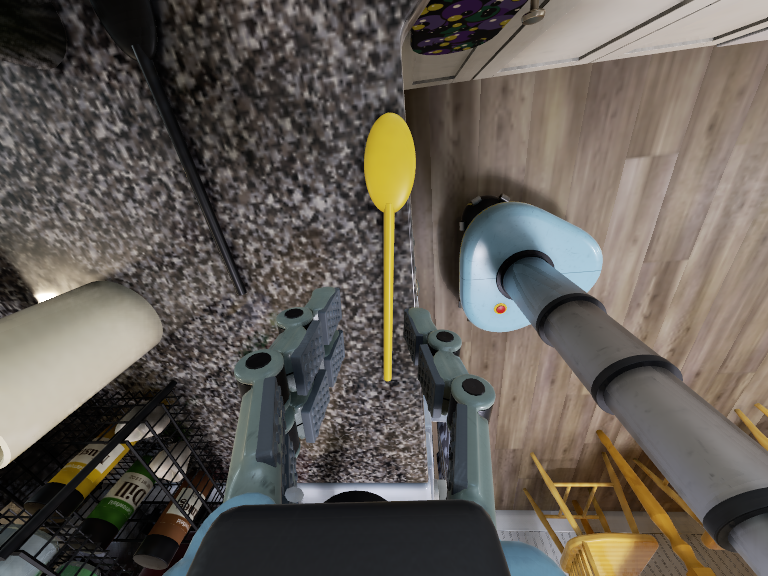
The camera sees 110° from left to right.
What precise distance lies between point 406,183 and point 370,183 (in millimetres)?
32

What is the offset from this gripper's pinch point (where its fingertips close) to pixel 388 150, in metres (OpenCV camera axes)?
(0.009, -0.137, 0.082)

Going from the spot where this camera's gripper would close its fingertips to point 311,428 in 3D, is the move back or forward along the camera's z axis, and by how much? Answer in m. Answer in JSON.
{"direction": "back", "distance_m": 0.038}

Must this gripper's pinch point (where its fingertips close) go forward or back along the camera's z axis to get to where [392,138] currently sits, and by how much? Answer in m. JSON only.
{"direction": "forward", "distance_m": 0.078}

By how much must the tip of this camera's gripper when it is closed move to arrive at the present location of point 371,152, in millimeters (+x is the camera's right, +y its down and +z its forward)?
(-5, -136, 85)

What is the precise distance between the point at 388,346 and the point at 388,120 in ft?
0.74

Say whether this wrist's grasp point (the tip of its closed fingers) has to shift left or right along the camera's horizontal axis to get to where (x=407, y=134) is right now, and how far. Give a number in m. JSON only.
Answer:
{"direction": "right", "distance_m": 0.025}

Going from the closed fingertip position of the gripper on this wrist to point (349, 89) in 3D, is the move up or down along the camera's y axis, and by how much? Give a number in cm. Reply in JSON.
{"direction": "up", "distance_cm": 18.1}

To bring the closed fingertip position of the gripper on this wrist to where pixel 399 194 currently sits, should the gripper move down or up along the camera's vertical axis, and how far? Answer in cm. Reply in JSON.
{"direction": "up", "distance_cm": 10.6}

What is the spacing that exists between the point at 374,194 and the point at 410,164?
1.56 inches

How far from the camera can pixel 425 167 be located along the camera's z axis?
3.514 feet

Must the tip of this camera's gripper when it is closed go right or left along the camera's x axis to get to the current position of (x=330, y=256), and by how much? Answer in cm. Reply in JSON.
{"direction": "left", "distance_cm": 5.0}

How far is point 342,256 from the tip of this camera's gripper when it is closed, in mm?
152

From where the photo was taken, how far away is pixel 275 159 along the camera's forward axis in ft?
0.80

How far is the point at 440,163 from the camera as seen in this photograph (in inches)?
41.80

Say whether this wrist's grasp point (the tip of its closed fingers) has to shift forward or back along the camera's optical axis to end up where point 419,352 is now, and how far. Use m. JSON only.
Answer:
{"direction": "back", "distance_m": 0.028}

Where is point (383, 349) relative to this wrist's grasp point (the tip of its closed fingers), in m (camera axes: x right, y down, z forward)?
(0.005, 0.052, 0.187)

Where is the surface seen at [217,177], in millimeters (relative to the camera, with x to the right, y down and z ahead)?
(-155, -103, 254)

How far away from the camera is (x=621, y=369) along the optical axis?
0.48 metres

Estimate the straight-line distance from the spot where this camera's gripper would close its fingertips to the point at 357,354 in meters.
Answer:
0.20
